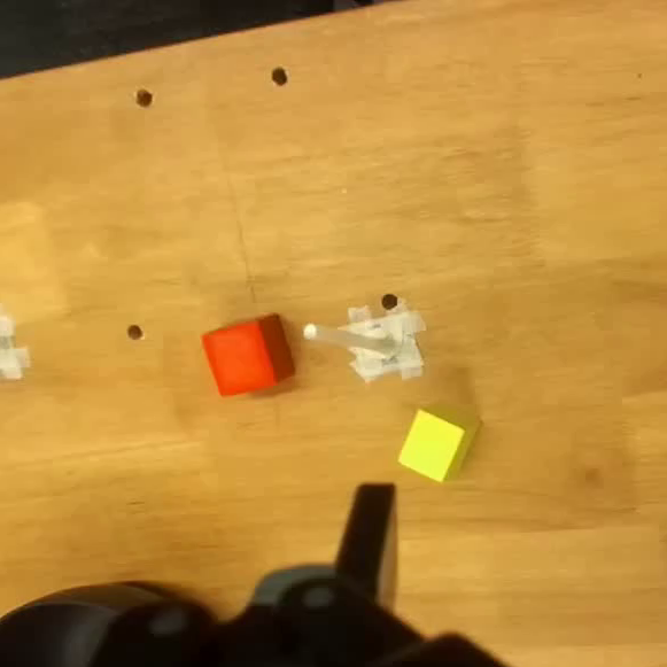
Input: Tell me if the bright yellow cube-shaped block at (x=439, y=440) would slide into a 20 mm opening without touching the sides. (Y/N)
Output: N
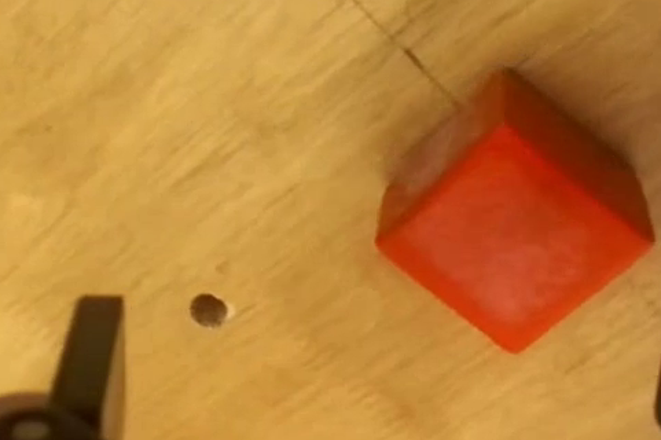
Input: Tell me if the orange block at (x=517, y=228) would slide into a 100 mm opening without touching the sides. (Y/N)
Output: Y
